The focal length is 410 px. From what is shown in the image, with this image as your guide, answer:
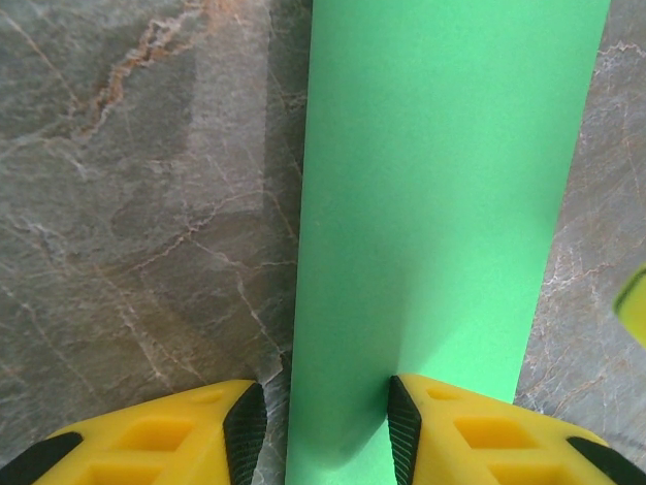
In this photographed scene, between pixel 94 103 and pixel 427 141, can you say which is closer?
pixel 94 103

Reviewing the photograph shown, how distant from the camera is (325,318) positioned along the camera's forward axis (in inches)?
3.36

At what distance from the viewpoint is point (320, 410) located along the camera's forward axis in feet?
0.304

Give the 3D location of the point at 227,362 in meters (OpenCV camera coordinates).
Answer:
(-0.020, 0.025, 0.085)

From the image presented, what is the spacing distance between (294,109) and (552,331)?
0.396 feet

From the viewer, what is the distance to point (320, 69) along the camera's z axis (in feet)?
0.237

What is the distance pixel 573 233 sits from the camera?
0.423 ft

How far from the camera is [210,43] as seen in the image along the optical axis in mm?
66

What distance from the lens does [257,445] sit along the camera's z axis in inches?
3.67

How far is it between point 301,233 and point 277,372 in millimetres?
33

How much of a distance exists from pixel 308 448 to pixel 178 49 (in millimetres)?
89

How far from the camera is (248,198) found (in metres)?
0.077

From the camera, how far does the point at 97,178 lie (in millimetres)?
64

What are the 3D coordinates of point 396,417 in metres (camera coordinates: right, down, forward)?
(0.016, 0.038, 0.089)

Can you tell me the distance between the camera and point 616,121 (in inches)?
4.81

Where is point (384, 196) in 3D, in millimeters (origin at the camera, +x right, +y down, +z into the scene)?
(13, -9, 83)

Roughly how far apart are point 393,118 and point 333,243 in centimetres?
2.7

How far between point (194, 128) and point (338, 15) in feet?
0.104

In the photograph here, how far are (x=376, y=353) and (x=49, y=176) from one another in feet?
0.239

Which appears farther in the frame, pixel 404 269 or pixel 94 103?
pixel 404 269

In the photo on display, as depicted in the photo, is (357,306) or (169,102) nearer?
(169,102)
